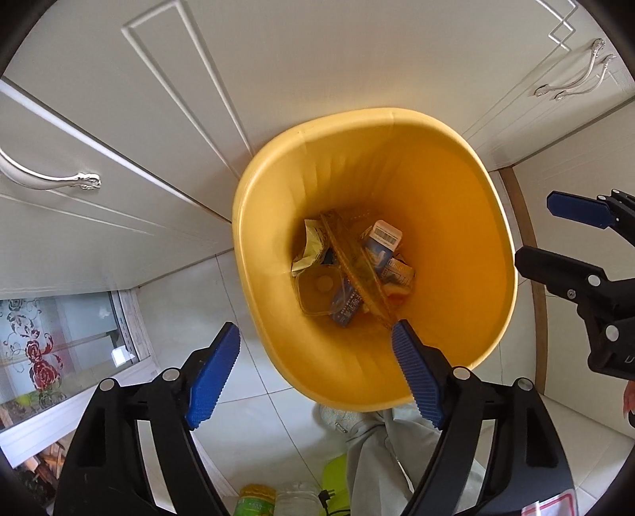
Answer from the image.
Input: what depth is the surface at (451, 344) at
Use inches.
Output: 7.5in
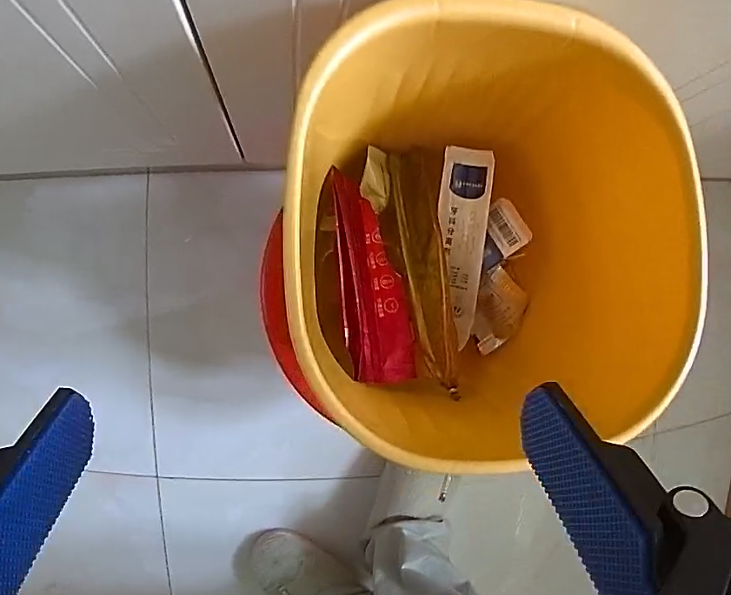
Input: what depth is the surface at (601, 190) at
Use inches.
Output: 12.4in
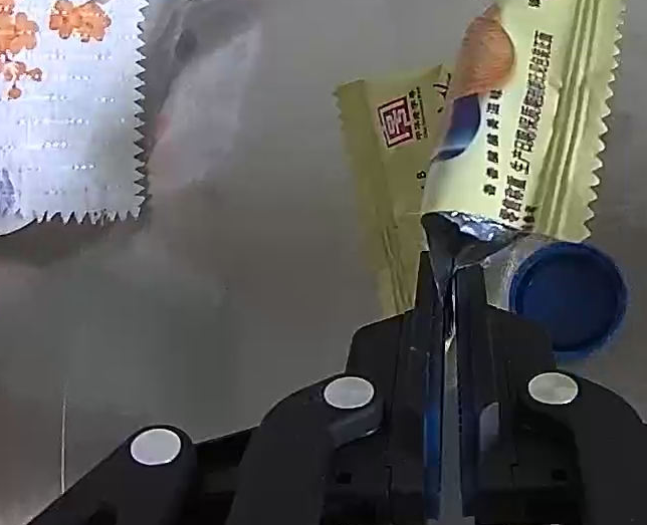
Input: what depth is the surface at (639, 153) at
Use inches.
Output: 6.7in
